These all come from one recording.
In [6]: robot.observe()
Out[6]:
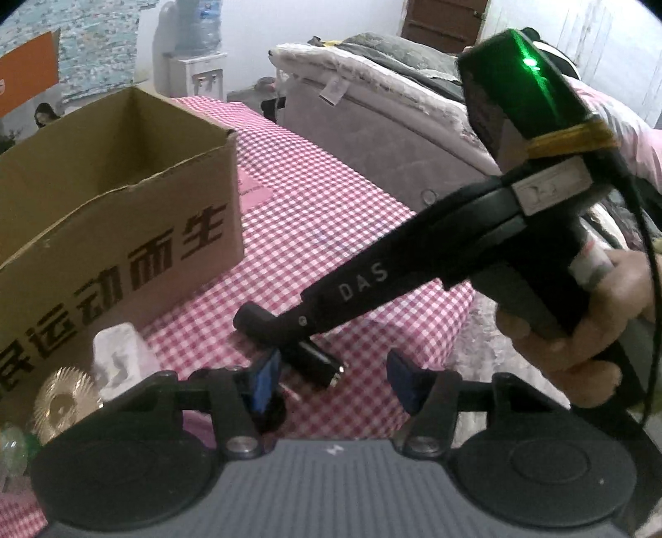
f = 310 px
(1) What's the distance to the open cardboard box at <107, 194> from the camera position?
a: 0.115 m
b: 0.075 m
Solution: a
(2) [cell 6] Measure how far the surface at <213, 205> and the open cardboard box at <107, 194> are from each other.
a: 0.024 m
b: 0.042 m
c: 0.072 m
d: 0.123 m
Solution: c
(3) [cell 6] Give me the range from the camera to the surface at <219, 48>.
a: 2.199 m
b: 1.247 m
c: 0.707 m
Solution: b
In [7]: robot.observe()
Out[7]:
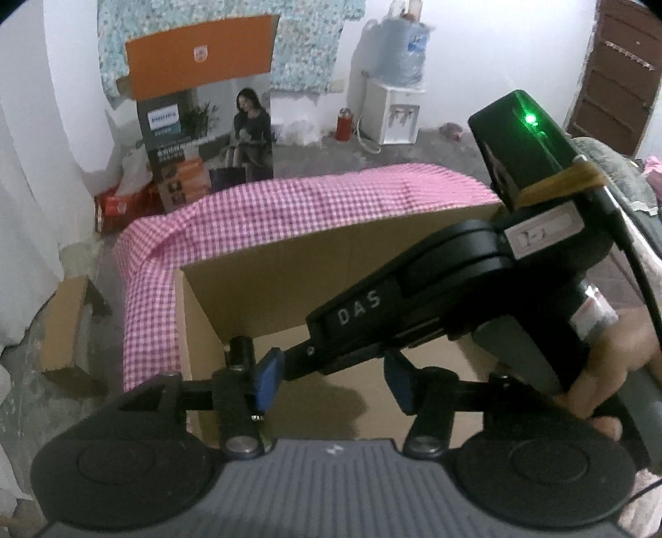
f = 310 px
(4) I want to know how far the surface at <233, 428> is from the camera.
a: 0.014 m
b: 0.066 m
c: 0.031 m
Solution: b
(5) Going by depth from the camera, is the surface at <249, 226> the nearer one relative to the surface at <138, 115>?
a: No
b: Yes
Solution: b
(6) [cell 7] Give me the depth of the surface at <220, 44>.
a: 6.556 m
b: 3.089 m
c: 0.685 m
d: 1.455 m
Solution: c
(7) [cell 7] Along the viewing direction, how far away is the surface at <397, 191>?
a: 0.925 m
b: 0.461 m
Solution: b
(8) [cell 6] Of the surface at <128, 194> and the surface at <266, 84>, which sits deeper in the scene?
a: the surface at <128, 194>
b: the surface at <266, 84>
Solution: b
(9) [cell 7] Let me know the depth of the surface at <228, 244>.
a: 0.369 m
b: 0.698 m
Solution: a
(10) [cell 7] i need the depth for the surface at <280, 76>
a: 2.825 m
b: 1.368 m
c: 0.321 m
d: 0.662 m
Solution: b
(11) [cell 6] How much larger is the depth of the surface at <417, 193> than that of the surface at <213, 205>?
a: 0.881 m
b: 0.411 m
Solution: b
